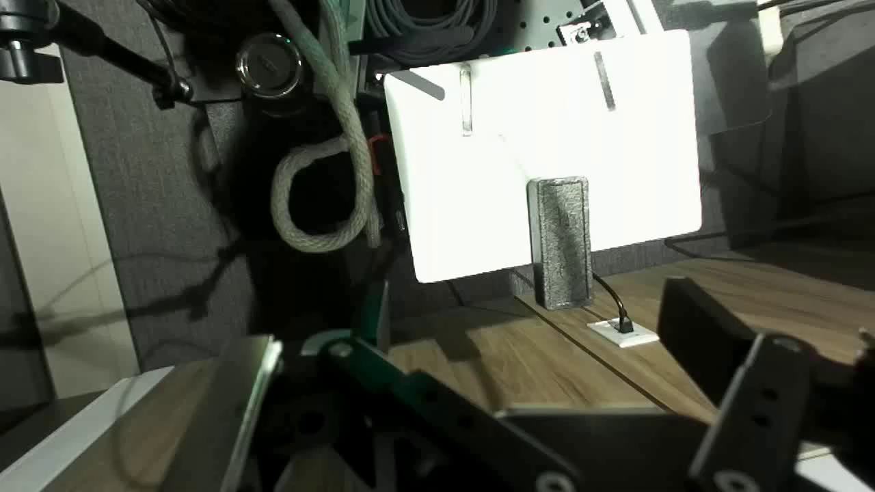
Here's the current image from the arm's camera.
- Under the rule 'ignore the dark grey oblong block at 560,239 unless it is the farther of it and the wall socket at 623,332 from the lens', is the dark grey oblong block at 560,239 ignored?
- yes
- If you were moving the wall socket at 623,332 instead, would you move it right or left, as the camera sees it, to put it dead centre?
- left
